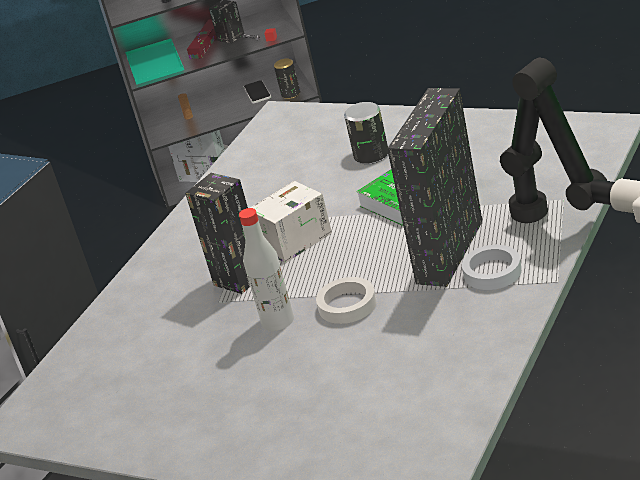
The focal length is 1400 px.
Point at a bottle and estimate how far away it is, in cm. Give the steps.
Pixel: (265, 275)
Edge pixels: (247, 273), (279, 264)
Apparent span = √((279 − 247)² + (273 − 264)²) = 33 px
Physical span ≈ 5.7 cm
Distance from the camera = focal length × physical span / apparent span = 1400 × 5.7 / 33 = 241.8 cm
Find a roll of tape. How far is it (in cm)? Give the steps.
Pixel: (495, 278)
Edge pixels: (462, 267), (521, 267)
Apparent span = 521 − 462 = 59 px
Physical span ≈ 10.3 cm
Distance from the camera = focal length × physical span / apparent span = 1400 × 10.3 / 59 = 244.4 cm
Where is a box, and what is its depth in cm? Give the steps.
Pixel: (293, 219)
Edge pixels: (278, 191), (312, 245)
Apparent span = √((312 − 278)² + (245 − 191)²) = 64 px
Physical span ≈ 12.2 cm
Distance from the camera = focal length × physical span / apparent span = 1400 × 12.2 / 64 = 266.9 cm
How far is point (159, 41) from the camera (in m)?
4.740
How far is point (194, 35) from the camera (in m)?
4.736
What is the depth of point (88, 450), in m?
2.296
